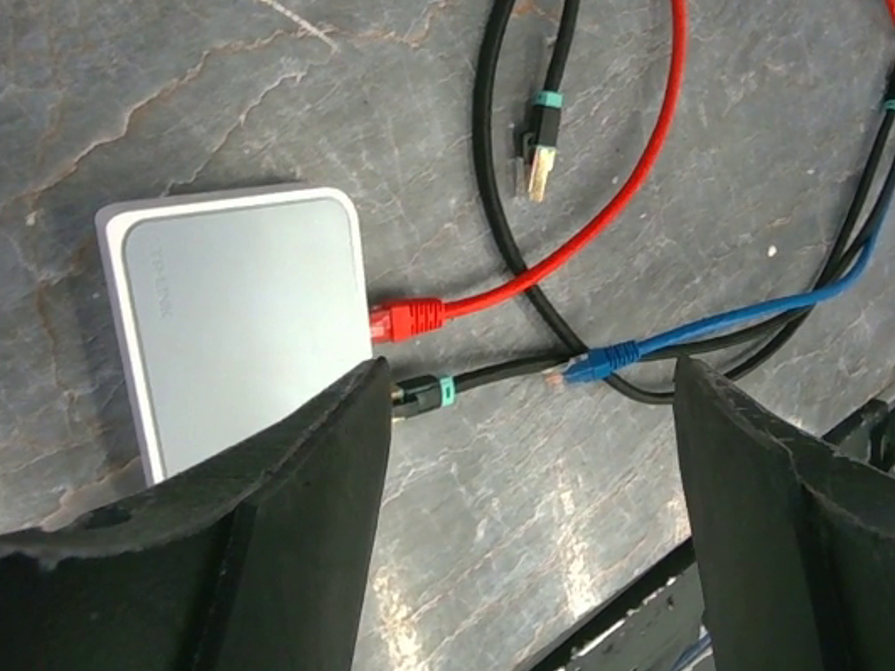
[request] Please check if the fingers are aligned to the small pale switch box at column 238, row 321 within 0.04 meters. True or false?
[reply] False.
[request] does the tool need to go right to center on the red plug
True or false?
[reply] False.
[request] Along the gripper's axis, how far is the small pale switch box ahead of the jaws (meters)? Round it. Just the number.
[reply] 0.05
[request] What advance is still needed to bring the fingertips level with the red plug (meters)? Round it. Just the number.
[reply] 0.07
